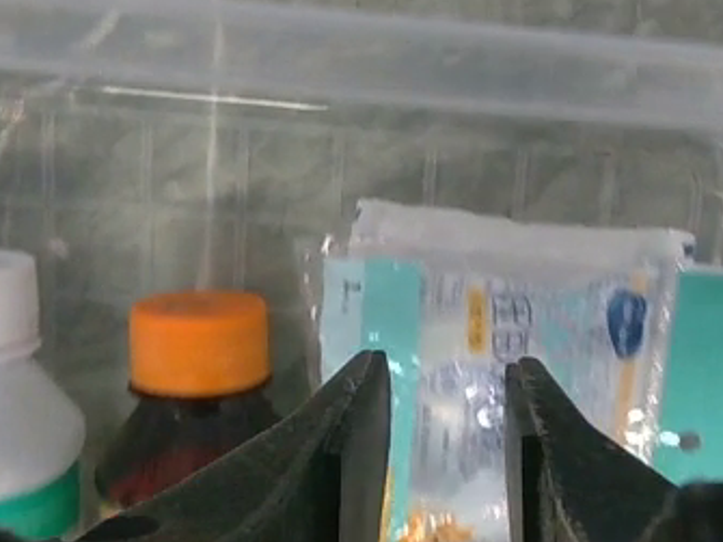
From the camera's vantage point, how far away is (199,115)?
0.668 feet

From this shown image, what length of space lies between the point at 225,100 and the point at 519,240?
76 millimetres

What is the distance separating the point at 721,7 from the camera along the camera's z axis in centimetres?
19.5

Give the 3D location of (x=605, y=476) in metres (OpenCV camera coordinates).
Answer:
(0.026, 0.022, 0.087)

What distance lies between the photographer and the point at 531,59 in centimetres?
8.3

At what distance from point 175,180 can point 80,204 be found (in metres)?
0.023

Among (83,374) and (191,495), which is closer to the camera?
(191,495)

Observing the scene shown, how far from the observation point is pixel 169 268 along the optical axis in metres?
0.211

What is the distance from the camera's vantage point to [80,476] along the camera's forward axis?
0.214 meters

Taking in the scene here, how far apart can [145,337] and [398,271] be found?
53 mm

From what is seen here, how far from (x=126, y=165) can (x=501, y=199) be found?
89 millimetres

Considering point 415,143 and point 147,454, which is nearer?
point 147,454

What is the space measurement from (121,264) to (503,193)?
0.093m

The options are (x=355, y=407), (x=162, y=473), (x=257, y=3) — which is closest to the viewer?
(x=355, y=407)

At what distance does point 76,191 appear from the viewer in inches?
8.19

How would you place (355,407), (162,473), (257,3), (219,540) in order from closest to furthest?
(219,540)
(355,407)
(162,473)
(257,3)

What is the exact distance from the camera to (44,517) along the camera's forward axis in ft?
0.608

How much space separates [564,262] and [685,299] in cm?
2.8

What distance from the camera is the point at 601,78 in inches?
3.26

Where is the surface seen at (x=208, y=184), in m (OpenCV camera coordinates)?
(-0.035, -0.020, 0.207)

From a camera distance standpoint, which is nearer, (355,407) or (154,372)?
(355,407)

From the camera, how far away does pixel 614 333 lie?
18.3 centimetres

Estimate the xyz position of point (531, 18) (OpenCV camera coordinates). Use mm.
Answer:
(40, -60, 197)
